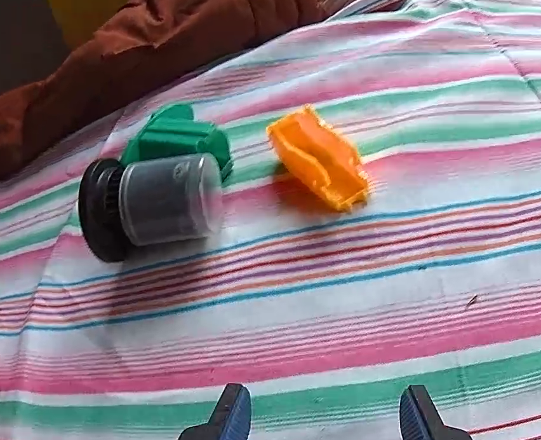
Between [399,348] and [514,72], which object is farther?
[514,72]

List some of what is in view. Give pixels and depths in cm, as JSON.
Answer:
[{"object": "cup", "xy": [155, 205], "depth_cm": 18.1}]

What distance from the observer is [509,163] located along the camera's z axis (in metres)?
0.174

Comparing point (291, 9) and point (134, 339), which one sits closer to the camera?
point (134, 339)

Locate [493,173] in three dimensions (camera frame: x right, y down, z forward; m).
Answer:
(0.110, -0.028, 0.173)

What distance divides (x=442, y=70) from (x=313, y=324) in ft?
0.650

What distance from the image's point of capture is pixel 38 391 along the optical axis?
0.174 meters

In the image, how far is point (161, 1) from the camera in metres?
0.362

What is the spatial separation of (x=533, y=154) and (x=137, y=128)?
11.03 inches

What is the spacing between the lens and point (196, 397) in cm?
14.7

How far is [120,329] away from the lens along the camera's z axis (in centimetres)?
18.4

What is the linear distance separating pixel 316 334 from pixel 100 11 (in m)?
0.903

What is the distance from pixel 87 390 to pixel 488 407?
7.07 inches

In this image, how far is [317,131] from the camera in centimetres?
19.4

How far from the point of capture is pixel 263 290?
17.1 cm

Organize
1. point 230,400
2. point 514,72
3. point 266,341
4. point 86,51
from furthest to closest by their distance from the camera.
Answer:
point 86,51 > point 514,72 > point 266,341 > point 230,400

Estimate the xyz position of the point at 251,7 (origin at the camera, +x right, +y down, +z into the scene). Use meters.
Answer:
(-0.024, -0.205, 0.338)

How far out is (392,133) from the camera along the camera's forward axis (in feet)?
0.694
